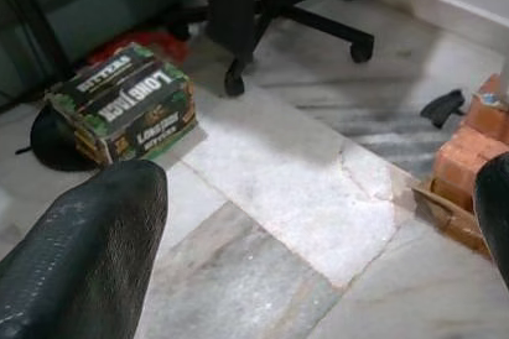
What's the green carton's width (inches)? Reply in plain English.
Best guess: 10 inches.

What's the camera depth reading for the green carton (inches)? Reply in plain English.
The camera is 39 inches from the green carton.

